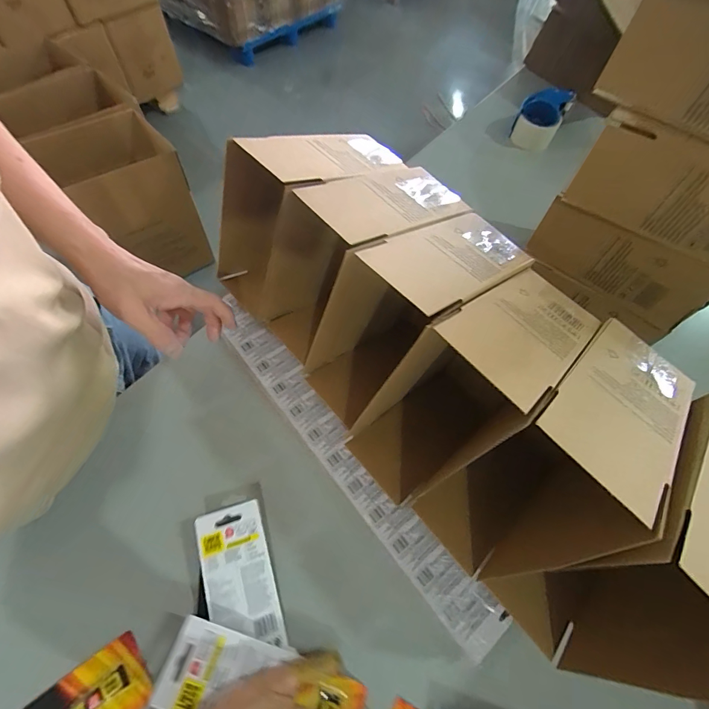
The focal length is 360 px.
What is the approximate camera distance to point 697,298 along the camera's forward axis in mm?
411

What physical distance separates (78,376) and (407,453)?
0.335 metres

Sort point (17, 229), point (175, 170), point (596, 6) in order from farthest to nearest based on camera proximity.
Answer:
point (175, 170) > point (596, 6) > point (17, 229)

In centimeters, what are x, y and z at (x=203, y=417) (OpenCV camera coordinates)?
(-19.8, 8.2, 47.6)

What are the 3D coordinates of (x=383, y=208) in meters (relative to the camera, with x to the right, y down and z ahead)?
(0.030, -0.150, 0.375)

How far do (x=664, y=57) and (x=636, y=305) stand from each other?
262mm

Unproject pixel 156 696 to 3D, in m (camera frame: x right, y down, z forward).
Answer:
(-0.176, 0.305, 0.324)

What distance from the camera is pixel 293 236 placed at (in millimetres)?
395

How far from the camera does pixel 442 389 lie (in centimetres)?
49.0

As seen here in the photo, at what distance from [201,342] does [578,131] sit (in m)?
0.855

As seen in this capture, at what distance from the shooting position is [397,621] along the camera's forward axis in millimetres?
389

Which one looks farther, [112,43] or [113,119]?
[112,43]

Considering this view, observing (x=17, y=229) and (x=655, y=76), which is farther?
(x=655, y=76)

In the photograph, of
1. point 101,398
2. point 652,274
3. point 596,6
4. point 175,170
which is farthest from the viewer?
point 175,170

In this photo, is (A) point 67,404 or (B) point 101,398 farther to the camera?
(B) point 101,398

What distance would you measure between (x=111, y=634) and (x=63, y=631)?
4.8 cm

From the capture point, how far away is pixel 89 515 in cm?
42.5

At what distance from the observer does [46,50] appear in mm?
1381

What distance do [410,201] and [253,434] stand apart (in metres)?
0.344

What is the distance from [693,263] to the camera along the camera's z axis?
0.385 meters

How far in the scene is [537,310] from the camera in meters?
0.339

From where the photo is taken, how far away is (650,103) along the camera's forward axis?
13.79 inches

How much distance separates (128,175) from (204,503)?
1.148m
